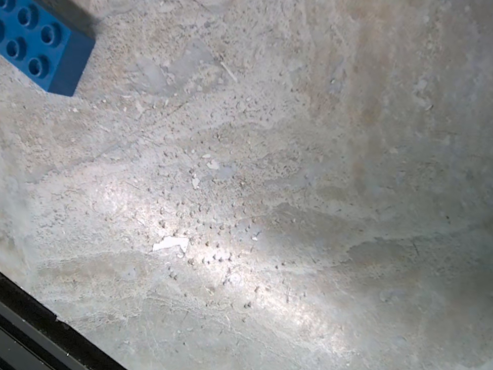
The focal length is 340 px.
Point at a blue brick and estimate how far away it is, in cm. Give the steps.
Location: (14, 24)
Opposite edges: (6, 58), (44, 5)
Apparent size = √((44 − 6)² + (58 − 5)²) = 65 px
True size ≈ 3.1 cm
Depth = focal length × true size / apparent size = 340 × 3.1 / 65 = 16.2 cm
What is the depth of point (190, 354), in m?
0.198
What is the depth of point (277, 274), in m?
0.175
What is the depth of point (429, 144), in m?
0.144
